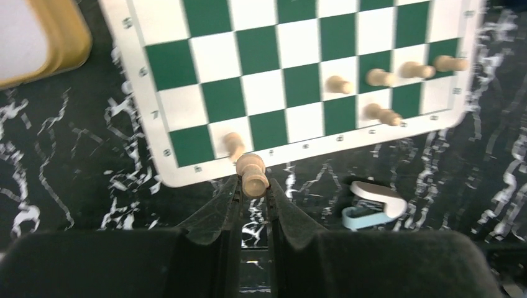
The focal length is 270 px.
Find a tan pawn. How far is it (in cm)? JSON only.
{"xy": [249, 164], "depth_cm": 14.9}
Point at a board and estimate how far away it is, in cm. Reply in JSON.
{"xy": [231, 61], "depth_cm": 23.1}
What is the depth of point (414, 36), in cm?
25.3
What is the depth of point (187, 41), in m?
0.218
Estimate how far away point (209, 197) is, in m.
0.279
